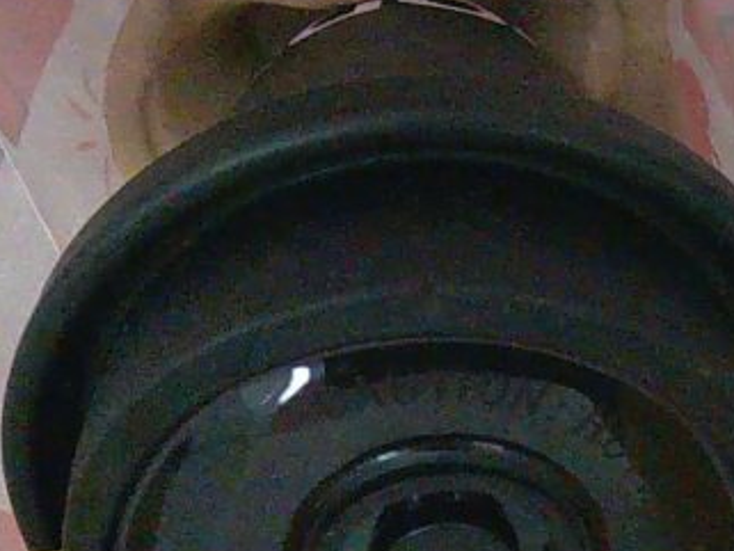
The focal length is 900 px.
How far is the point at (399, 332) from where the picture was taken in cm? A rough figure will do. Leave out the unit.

7

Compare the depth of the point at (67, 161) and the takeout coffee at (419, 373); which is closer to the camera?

takeout coffee at (419, 373)

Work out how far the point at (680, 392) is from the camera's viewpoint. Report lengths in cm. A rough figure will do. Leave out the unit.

7

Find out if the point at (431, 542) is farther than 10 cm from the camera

No

